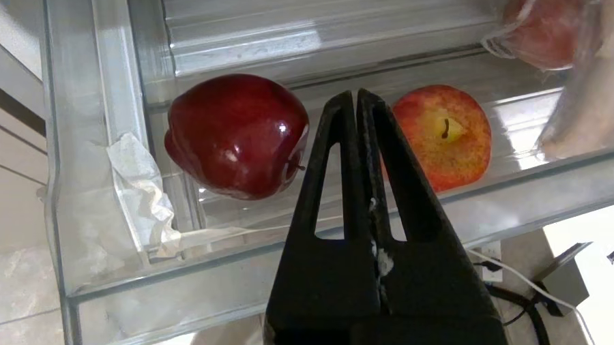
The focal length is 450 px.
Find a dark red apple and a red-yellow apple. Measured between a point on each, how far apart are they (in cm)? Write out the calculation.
Dark red apple: pixel (235, 135), depth: about 25.6 cm
Red-yellow apple: pixel (445, 137), depth: about 27.5 cm
Gap in the image plane: about 12.6 cm
Depth gap = 27.5 - 25.6 = 1.9 cm
Total distance = sqrt(gap in the image plane^2 + depth gap^2) = sqrt(12.6^2 + 1.9^2) = 12.7 cm
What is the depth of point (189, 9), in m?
0.352
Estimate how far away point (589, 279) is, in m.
1.196
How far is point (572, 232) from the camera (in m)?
1.238
